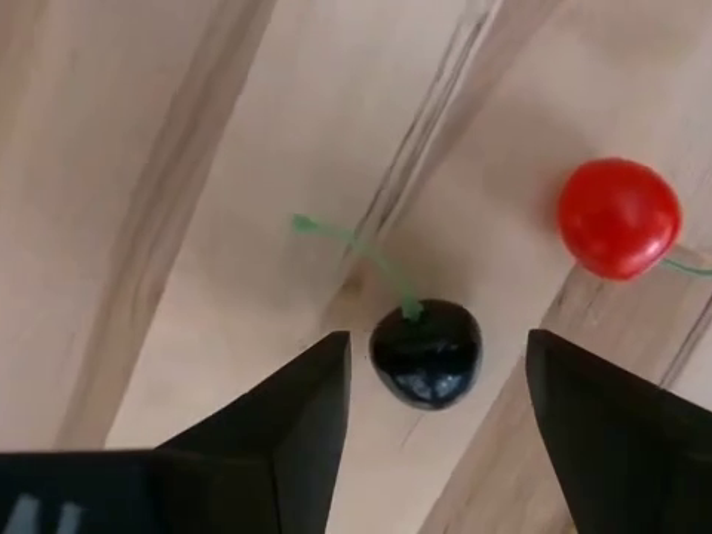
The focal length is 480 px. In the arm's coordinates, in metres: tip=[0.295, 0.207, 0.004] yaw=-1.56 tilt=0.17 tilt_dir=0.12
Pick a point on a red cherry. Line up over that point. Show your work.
Red cherry: pixel (620, 217)
Spot straight below the gripper: (446, 349)
Error right in the image ≈ 0.033 m
Error up in the image ≈ 0.031 m
Image right, in the arm's axes = (cos(yaw), sin(yaw)) = (cos(-1.56), sin(-1.56)) = (0.011, -1.000)
Image up, in the arm's axes = (-sin(yaw), cos(yaw)) = (1.000, 0.011)
Move = error right × image right + error up × image up = 0.033 × (0.011, -1.000) + 0.031 × (1.000, 0.011) = (0.031, -0.033) m
Goal = tip + move = (0.295, 0.207) + (0.031, -0.033) = (0.326, 0.174) m
Length of the move = √(0.031² + (-0.033)²) = 0.045 m
Lined up before moving (within 0.02 m)? 0.045 ≥ 0.02, so no
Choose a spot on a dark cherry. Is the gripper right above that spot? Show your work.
Dark cherry: pixel (423, 352)
Spot straight below the gripper: (446, 349)
Error right in the image ≈ -0.005 m
Error up in the image ≈ 0.001 m
Image right, in the arm's axes = (cos(yaw), sin(yaw)) = (cos(-1.56), sin(-1.56)) = (0.011, -1.000)
Image up, in the arm's axes = (-sin(yaw), cos(yaw)) = (1.000, 0.011)
Move = error right × image right + error up × image up = -0.005 × (0.011, -1.000) + 0.001 × (1.000, 0.011) = (0.001, 0.005) m
Goal = tip + move = (0.295, 0.207) + (0.001, 0.005) = (0.296, 0.212) m
Length of the move = √(0.001² + 0.005²) = 0.005 m
Lined up (within 0.02 m)? 0.005 < 0.02, so yes
